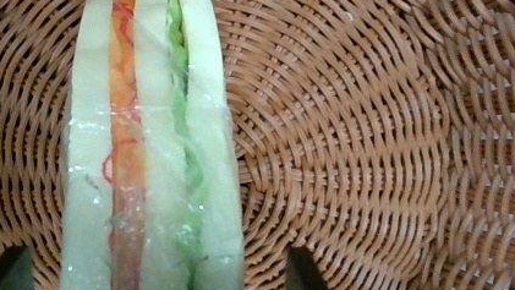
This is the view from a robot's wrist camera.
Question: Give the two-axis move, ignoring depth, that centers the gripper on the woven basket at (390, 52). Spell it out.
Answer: right by nine centimetres; up by seven centimetres

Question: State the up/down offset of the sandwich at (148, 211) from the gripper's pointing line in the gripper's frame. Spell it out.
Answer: up by three centimetres

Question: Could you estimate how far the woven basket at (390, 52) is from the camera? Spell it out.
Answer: twenty centimetres

